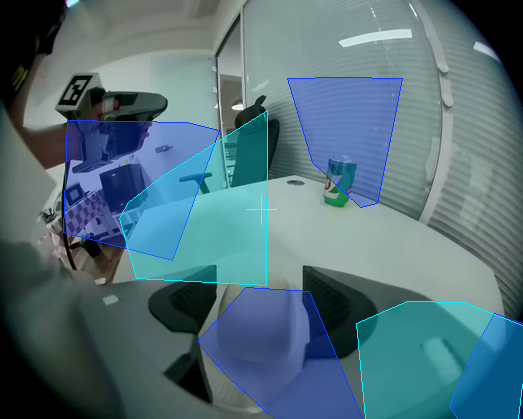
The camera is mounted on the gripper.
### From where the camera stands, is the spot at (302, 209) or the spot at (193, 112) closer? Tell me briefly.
The spot at (302, 209) is closer.

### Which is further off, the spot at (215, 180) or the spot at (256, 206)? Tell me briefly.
The spot at (215, 180) is the more distant one.

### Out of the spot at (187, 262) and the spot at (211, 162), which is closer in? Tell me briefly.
Pretty sure it's the spot at (187, 262).

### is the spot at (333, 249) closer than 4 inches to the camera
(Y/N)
N

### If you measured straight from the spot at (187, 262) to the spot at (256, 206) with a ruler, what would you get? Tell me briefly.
Approximately 7.6 inches.

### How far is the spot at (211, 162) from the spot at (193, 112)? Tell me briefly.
Roughly 29.9 inches in a straight line.

